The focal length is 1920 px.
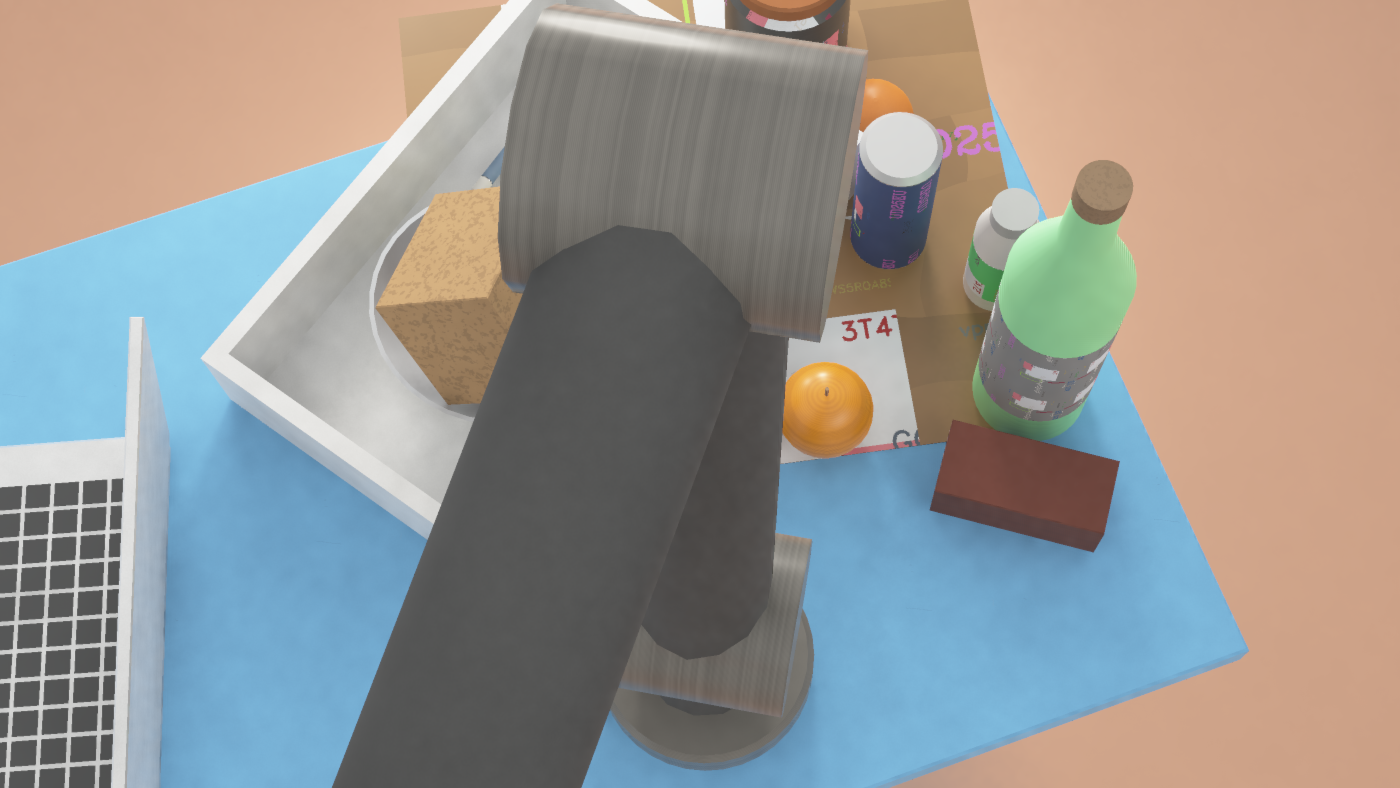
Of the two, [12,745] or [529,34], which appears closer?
[12,745]

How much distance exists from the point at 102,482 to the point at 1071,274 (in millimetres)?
650

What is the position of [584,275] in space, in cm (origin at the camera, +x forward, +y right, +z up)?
(64.4, -3.9, 4.0)

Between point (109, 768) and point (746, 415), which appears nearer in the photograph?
point (746, 415)

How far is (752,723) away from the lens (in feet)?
3.885

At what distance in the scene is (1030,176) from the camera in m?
2.277

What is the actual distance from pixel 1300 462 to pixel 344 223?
1.270m

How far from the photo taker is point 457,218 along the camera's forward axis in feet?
3.909

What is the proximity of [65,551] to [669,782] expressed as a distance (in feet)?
1.394

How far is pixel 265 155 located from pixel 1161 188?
1072 mm

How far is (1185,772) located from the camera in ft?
6.642

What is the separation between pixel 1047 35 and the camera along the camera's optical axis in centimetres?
234.4

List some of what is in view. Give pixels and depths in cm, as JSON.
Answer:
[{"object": "bottle", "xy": [997, 243], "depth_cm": 123.2}]

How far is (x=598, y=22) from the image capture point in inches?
26.00

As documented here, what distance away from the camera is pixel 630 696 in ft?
3.912

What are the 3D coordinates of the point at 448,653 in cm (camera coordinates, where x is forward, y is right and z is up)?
(62.3, -8.2, -8.4)

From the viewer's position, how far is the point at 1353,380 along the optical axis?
7.135 feet
